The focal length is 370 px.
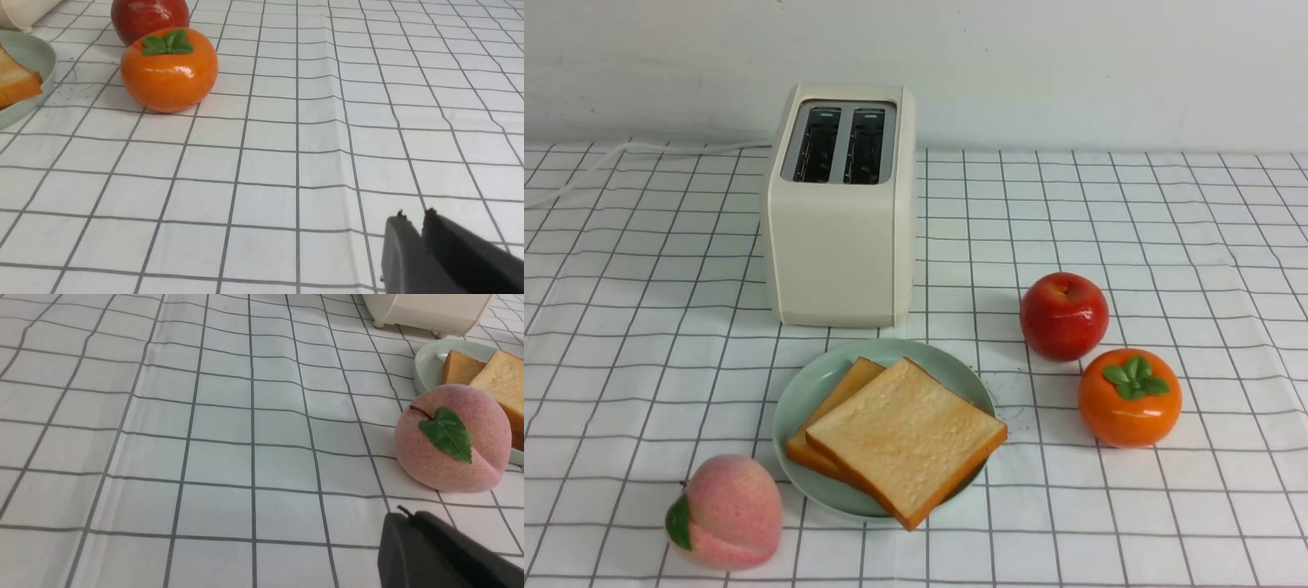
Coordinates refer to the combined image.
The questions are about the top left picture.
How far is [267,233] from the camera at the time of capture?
25.2 centimetres

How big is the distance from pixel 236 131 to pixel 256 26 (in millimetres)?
215

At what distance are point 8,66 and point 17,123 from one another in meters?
0.049

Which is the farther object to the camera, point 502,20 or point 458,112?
point 502,20

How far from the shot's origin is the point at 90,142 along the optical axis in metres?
0.311

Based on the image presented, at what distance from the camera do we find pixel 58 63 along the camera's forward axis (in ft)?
1.315

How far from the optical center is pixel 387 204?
27.5 cm

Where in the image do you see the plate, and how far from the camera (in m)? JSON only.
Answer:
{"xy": [28, 54], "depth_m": 0.400}

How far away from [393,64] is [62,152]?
1.141 feet

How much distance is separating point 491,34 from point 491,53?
0.181 ft

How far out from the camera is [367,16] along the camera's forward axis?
52.2cm

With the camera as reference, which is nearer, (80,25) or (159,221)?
(159,221)

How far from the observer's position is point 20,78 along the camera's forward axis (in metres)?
0.310

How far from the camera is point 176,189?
277 mm

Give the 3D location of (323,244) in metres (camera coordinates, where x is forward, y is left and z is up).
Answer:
(0.247, -0.036, -0.060)

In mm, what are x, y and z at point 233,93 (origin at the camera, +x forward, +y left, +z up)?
(373, 37, 61)

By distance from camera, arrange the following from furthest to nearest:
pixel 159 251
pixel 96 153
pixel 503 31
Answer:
pixel 503 31, pixel 96 153, pixel 159 251

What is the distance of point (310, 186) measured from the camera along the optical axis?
0.284 meters
